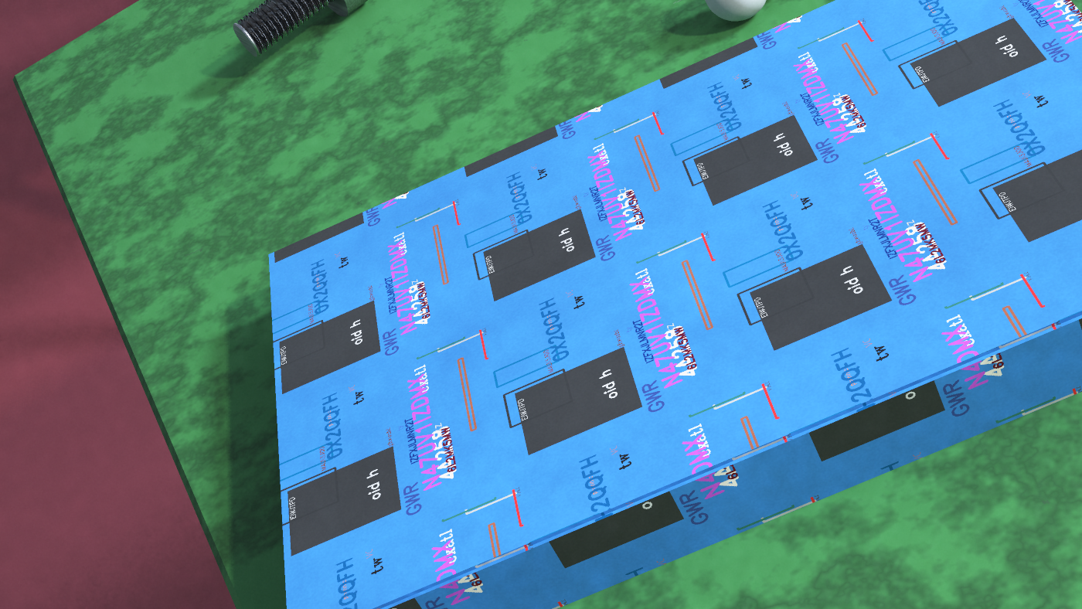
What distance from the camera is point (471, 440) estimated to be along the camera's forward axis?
17.62 inches

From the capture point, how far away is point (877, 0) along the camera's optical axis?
0.52 metres

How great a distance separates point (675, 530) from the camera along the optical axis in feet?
1.36

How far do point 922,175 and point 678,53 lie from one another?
0.488 feet

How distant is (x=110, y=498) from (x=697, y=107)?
1215 millimetres

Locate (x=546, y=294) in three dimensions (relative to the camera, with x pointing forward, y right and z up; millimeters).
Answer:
(480, 1, 3)

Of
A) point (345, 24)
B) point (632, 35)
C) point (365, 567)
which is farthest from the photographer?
point (345, 24)

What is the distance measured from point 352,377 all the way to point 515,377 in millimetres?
53

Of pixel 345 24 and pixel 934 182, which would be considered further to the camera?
pixel 345 24

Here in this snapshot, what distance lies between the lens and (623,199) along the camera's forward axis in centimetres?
49.7

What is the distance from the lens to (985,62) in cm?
47.7

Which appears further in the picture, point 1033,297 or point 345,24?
point 345,24

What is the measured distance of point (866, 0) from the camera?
52.2 cm

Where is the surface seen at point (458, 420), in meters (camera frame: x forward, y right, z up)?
(0.455, -0.021, -0.029)

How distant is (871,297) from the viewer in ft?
1.40

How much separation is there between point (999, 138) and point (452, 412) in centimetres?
15.5

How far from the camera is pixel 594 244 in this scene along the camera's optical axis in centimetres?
48.7

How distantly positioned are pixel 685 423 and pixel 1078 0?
195 millimetres

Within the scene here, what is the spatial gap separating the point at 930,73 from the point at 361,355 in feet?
0.57

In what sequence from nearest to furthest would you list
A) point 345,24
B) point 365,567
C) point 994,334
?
1. point 994,334
2. point 365,567
3. point 345,24

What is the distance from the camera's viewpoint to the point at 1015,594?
376mm

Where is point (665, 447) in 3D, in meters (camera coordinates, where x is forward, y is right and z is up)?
(0.418, 0.029, -0.033)
